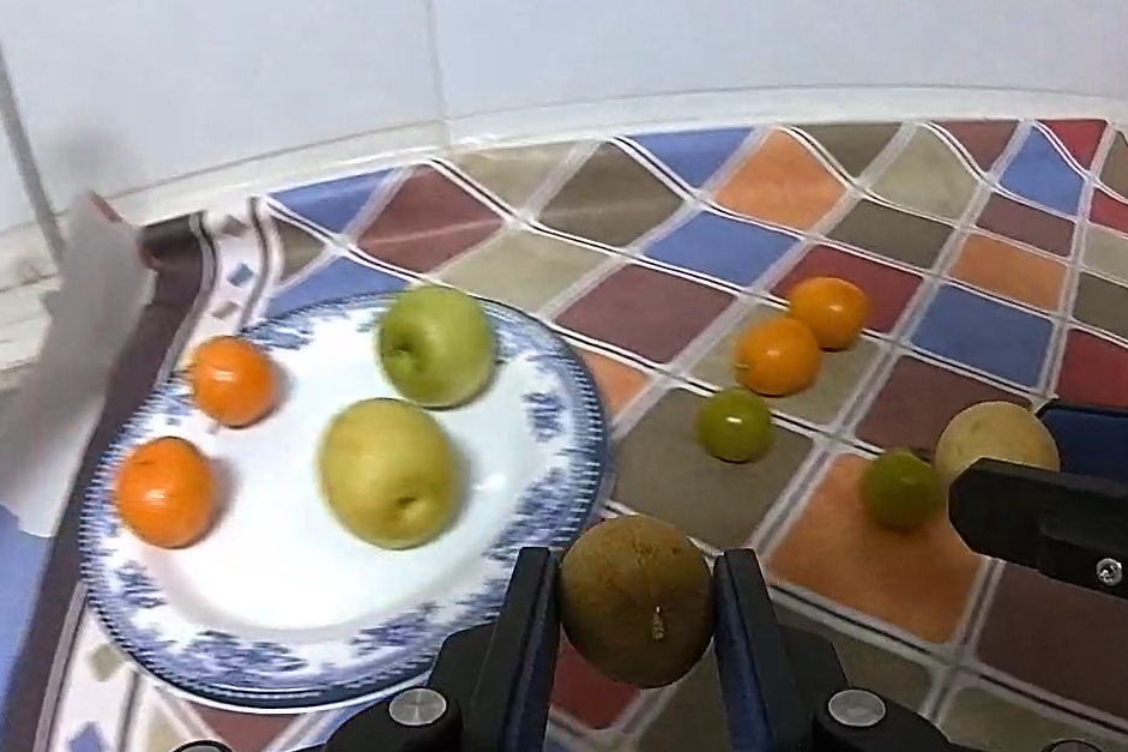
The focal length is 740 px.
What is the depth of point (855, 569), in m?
0.235
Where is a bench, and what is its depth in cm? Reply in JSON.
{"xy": [1101, 336], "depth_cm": 33.7}
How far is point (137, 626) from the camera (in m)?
0.198
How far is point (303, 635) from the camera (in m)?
0.208
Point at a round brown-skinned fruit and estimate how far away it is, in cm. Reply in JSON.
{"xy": [637, 615], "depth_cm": 11.1}
